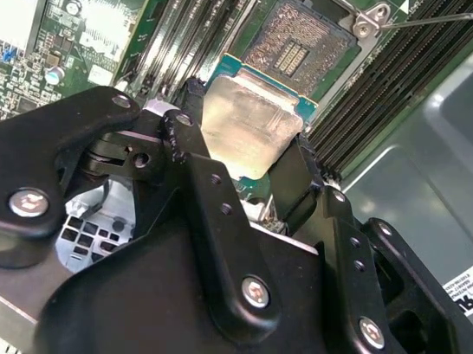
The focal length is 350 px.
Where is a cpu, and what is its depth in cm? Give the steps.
Location: (249, 122)
Opposite edges: (204, 99), (286, 147)
Size in pixels = sqrt((286 - 204)^2 + (147 - 99)^2) = 95 px
Actual size: about 4.1 cm
Distance = focal length * actual size / size in pixels = 350 * 4.1 / 95 = 15.1 cm
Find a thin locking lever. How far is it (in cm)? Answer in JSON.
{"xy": [439, 19], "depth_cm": 18.4}
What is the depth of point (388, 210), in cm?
20.9
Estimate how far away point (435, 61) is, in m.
0.20
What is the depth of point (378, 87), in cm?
21.1
